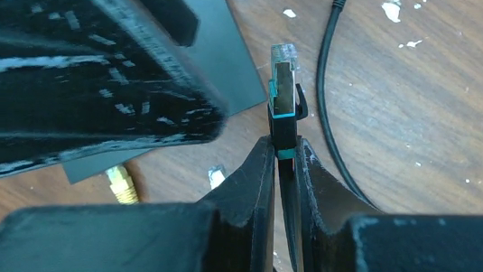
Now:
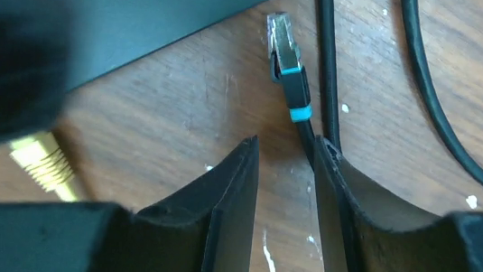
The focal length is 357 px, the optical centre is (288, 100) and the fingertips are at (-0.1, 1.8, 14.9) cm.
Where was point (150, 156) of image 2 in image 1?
[181, 193]
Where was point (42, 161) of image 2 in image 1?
[125, 191]
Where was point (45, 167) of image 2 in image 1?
[126, 195]
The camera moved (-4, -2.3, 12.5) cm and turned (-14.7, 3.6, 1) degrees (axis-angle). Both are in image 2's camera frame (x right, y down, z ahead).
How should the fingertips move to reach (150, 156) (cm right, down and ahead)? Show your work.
Match in image 1: (181, 193)
Lens distortion: small
Corrected for the turn = (181, 193) rotated by (14.7, -3.6, -1) degrees = (161, 102)
Disparity in y = 102 - 156 = -54 px
Pixels from centre = 102 - 100 = 2 px
Depth = (focal length * move down - pixels from centre * move ahead) / disparity = (357 * (-2.3) - 2 * 12.5) / (-54) = (-821.1 - 25) / (-54) = -846.1 / (-54) = 15.7 cm
Right of the camera = (x - centre x) * depth / focal length = (150 - 288) * 15.7 / 357 = -6.1 cm
Down from the camera = (y - centre y) * depth / focal length = (156 - 100) * 15.7 / 357 = 2.5 cm
From the fingertips = (right, down, depth) - fingertips = (-6.1, 2.5, 15.7) - (-0.1, 1.8, 14.9) = (-6.0, 0.7, 0.8) cm
Is that point where the fingertips would close? no
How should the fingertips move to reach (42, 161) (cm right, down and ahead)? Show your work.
Match in image 1: (125, 191)
Lens distortion: small
Corrected for the turn = (125, 191) rotated by (14.7, -3.6, -1) degrees = (104, 102)
Disparity in x = 104 - 42 = 62 px
Pixels from centre = 104 - 288 = -184 px
Depth = (focal length * move right - pixels from centre * move ahead) / disparity = (357 * (-4) - (-184) * 12.5) / 62 = (-1428 - (-2300)) / 62 = 872 / 62 = 14.1 cm
Right of the camera: about -9.9 cm
Down from the camera: about 2.4 cm
From the fingertips = (right, down, depth) - fingertips = (-9.9, 2.4, 14.1) - (-0.1, 1.8, 14.9) = (-9.8, 0.6, -0.8) cm
Is that point where the fingertips would close? no
